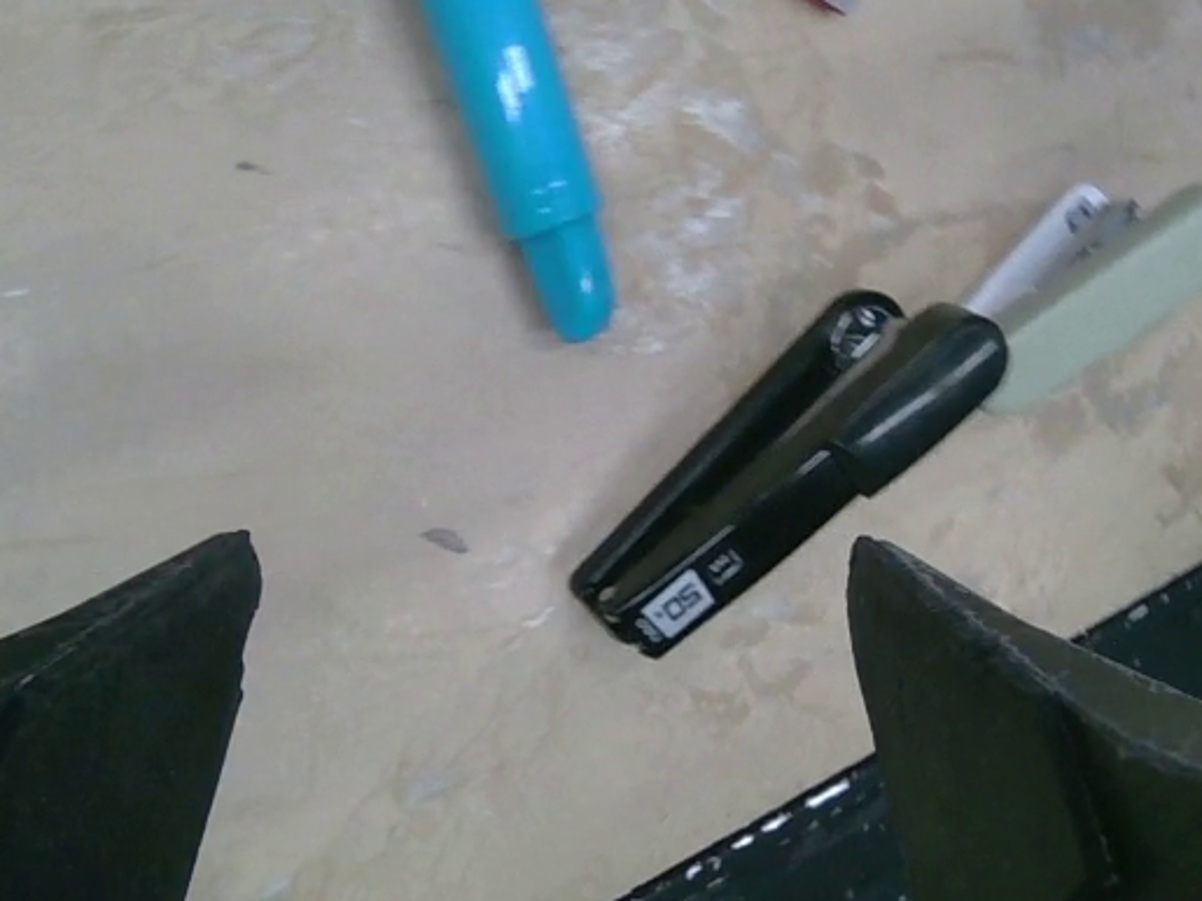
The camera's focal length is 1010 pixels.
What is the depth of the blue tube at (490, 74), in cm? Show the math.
Real size ~ 2.9 cm
Opposite edges: (454, 88), (551, 53)
Size in pixels = sqrt((551 - 454)**2 + (88 - 53)**2) = 103 px
Depth = focal length * real size / size in pixels = 1010 * 2.9 / 103 = 28.4 cm
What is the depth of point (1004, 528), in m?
0.392
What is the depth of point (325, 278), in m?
0.296
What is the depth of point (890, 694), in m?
0.126
